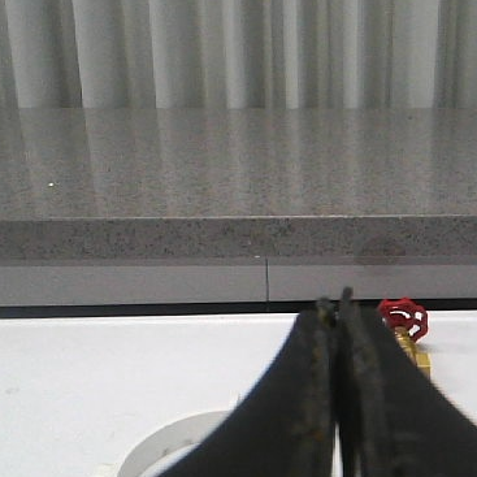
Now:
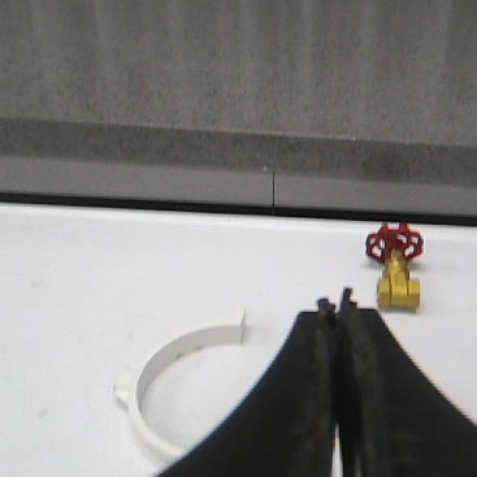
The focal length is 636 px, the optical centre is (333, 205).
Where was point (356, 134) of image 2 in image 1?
[348, 213]
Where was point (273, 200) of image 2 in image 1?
[267, 296]
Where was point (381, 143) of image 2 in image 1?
[374, 220]
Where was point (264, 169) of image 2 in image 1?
[256, 258]
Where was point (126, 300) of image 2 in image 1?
[110, 398]
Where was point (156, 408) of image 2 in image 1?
out of view
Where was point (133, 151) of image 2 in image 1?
[120, 247]
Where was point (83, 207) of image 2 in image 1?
[68, 314]
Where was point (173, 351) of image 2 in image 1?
[160, 443]
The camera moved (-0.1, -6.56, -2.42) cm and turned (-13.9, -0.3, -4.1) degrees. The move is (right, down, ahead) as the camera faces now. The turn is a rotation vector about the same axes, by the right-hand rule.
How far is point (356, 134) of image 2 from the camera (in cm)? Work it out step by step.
Match in image 1: (348, 213)
Lens distortion: small
Without the rotation = (348, 213) rotated by (13.9, 0.3, 4.1) degrees = (357, 57)
Parallax in y = 57 − 134 = -77 px
Pixels from centre = 57 − 205 = -148 px
Depth = (focal length × move down − pixels from centre × move ahead) ÷ parallax = (636 × (-6.56) − (-148) × (-2.42)) ÷ (-77) = (-4172.16 − 358.16) ÷ (-77) = -4530.32 ÷ (-77) = 58.8 cm
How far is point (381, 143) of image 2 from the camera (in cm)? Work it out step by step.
Match in image 1: (374, 220)
Lens distortion: small
Without the rotation = (374, 220) rotated by (13.9, 0.3, 4.1) degrees = (383, 67)
Parallax in y = 67 − 143 = -76 px
Pixels from centre = 67 − 205 = -138 px
Depth = (focal length × move down − pixels from centre × move ahead) ÷ parallax = (636 × (-6.56) − (-138) × (-2.42)) ÷ (-76) = (-4172.16 − 333.96) ÷ (-76) = -4506.12 ÷ (-76) = 59.3 cm
